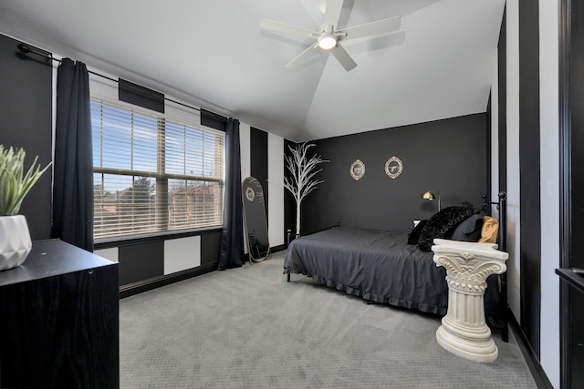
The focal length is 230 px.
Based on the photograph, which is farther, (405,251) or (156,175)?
(156,175)

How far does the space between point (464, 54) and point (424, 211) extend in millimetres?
2390

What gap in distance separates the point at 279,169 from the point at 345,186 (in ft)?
4.80

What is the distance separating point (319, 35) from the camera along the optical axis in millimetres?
2133

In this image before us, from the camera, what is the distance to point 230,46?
8.87ft

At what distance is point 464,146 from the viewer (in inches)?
151

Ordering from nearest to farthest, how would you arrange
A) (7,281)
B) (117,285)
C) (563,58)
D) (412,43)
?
(7,281)
(117,285)
(563,58)
(412,43)

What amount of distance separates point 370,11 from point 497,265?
268 cm

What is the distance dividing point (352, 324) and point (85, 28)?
3628 mm

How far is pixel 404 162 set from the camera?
431 centimetres

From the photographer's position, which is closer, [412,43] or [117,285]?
[117,285]

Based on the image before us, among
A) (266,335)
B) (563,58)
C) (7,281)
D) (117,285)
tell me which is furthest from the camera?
(266,335)

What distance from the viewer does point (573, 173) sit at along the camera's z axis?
1.03 meters

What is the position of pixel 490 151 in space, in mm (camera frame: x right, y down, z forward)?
(2886, -624, 3414)

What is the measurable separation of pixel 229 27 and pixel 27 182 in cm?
241

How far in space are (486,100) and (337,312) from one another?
374 cm

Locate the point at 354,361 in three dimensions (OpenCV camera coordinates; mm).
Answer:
(444, 1187, 1669)

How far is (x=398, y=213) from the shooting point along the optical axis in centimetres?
436

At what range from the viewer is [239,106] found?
148 inches

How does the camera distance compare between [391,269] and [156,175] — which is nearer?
[391,269]

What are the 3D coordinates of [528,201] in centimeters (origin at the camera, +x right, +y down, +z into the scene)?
(165, 5, 164)

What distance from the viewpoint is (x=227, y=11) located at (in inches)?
92.3

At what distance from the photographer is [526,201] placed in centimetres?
168
